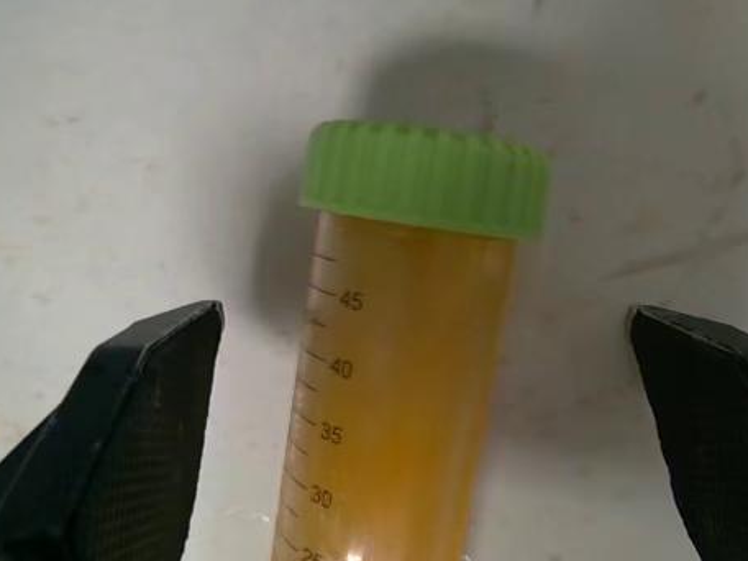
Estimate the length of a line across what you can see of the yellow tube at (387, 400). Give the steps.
Actual size ≈ 2.8 cm
Endpoints: (293, 390), (487, 411)
Apparent size = √((487 − 293)² + (411 − 390)²) = 195 px
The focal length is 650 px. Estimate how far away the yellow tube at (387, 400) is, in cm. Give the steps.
Distance = focal length × actual size ÷ apparent size = 650 × 2.8 ÷ 195 = 9.3 cm
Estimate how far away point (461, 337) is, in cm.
8.8
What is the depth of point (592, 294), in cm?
10.1
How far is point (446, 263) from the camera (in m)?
0.085
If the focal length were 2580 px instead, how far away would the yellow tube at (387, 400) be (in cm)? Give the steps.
Distance = focal length × actual size ÷ apparent size = 2580 × 2.8 ÷ 195 = 37.0 cm
